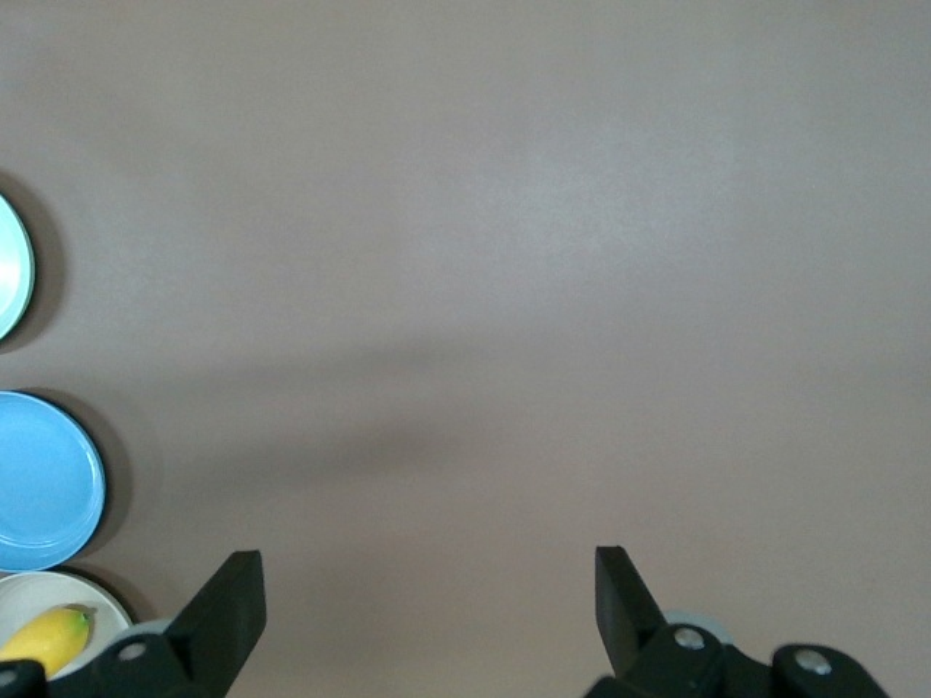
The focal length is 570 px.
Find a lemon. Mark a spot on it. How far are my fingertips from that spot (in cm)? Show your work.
Where the fingertips would meet: pixel (432, 556), depth ≈ 16.4 cm
Lemon: pixel (53, 639), depth ≈ 56.2 cm
Ahead = object depth - fingertip depth = 56.2 - 16.4 = 39.8 cm
Right of the fingertips ≈ -40.8 cm
Down from the fingertips ≈ 23.0 cm
Straight-line distance = √(ahead² + right² + down²) = √(39.8² + (-40.8)² + 23.0²) = 61.5 cm
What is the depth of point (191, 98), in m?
0.549
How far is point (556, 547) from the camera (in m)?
0.597
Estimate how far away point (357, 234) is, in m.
0.561
